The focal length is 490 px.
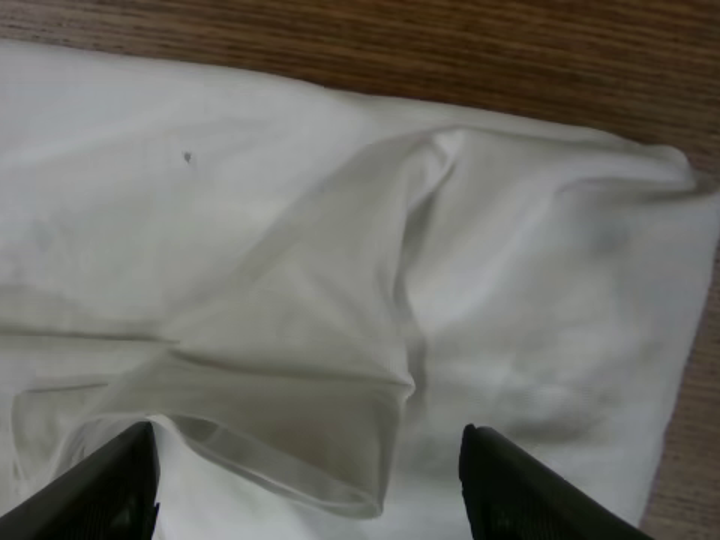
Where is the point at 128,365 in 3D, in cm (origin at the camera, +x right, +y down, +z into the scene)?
(-6.8, 2.8, 13.7)

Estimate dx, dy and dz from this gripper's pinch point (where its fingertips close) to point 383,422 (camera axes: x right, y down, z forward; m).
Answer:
(0.014, 0.008, 0.042)

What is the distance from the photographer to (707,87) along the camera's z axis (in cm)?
13.3

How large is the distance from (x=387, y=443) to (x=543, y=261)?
0.065 metres

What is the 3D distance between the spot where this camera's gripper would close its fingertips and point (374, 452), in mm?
45

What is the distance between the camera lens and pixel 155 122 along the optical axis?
0.128m

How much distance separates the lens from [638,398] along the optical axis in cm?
14.0

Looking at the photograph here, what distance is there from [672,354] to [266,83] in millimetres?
133

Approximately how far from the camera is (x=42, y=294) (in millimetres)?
138

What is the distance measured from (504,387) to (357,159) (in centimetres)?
7.6

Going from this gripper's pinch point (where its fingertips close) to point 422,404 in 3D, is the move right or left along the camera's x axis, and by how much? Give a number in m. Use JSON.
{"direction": "right", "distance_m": 0.026}

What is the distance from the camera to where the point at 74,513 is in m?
0.059

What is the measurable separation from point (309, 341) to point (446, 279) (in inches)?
1.60

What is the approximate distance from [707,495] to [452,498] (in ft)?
0.280

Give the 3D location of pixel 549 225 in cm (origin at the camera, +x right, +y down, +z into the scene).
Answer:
(5.0, -1.2, 13.4)

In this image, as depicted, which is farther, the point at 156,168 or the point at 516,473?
the point at 156,168

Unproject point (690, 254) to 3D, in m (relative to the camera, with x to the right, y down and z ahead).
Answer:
(0.089, -0.004, 0.139)

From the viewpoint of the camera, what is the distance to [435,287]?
0.132 m

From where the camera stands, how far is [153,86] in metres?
0.126

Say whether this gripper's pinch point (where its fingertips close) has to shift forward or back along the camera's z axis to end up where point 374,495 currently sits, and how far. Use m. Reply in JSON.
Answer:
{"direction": "forward", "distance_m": 0.038}

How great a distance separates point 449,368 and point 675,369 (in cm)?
6.1

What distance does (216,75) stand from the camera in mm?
126

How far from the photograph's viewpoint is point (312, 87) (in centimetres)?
12.7

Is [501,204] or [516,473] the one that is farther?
[501,204]

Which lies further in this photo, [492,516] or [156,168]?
[156,168]
